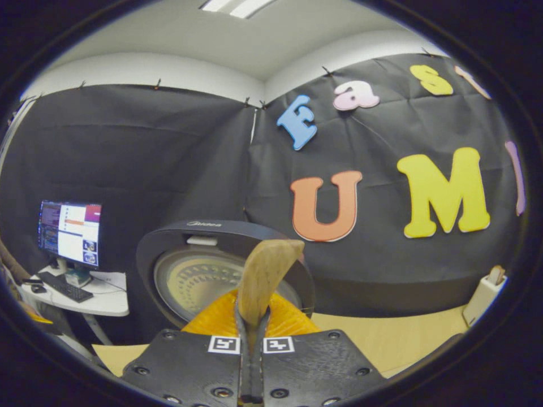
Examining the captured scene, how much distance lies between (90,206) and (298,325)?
1.10 metres

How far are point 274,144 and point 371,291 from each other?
969 mm

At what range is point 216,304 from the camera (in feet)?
0.33

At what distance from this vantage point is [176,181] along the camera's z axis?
0.95 meters

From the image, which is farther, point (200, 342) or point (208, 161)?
point (208, 161)

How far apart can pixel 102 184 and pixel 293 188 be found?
104.1 centimetres

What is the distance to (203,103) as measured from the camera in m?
1.07

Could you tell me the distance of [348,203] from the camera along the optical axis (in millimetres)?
689

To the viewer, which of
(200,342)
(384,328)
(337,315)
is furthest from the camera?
(337,315)

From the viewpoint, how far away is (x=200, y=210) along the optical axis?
905 millimetres

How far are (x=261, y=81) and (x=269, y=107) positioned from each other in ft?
2.97

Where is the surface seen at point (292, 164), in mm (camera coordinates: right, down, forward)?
(108, -228, 923)

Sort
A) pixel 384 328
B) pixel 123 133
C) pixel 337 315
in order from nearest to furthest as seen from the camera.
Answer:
pixel 384 328 < pixel 337 315 < pixel 123 133

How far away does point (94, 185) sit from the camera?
0.66 m

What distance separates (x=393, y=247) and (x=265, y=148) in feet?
2.91

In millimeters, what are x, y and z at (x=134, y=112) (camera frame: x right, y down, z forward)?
(-808, -684, 784)

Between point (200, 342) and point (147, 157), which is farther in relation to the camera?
point (147, 157)

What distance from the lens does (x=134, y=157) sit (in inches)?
32.48

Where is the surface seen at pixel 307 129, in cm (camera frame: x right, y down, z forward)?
(20.1, -44.4, 90.4)

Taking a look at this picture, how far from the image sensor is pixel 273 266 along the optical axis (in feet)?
0.30

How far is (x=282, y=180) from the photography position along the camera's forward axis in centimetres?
95.1

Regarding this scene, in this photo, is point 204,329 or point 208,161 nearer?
point 204,329

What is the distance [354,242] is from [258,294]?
64.5 cm
